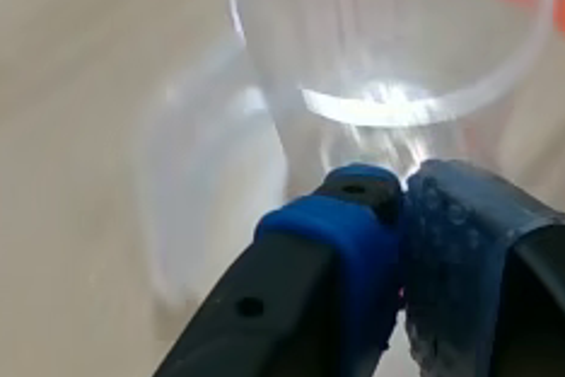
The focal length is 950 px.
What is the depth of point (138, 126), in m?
0.36
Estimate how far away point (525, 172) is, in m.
0.34
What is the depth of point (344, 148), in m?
0.27
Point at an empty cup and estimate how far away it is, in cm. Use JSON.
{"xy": [392, 30], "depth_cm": 34.0}
